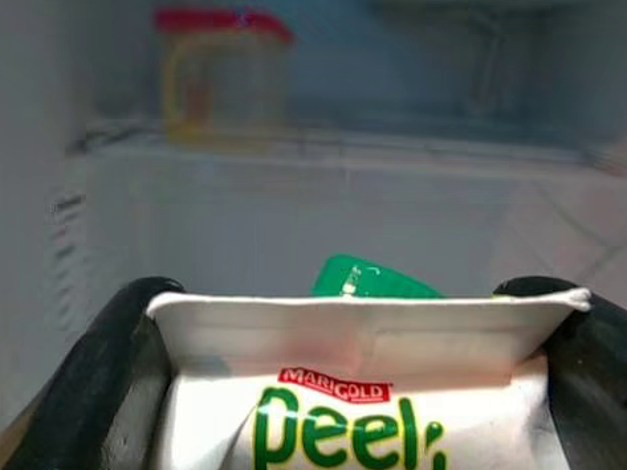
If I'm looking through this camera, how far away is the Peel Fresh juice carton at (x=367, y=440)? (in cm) It's 6.7 centimetres away.
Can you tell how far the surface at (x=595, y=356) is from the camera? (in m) The camera is 0.069 metres from the surface at (x=595, y=356).
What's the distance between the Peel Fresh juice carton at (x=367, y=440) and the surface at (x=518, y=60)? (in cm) About 49.7 centimetres.
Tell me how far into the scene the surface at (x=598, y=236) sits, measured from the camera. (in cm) That's 35.9 centimetres.
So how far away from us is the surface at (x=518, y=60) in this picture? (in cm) 49.3 centimetres.
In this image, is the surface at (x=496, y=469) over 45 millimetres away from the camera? Yep
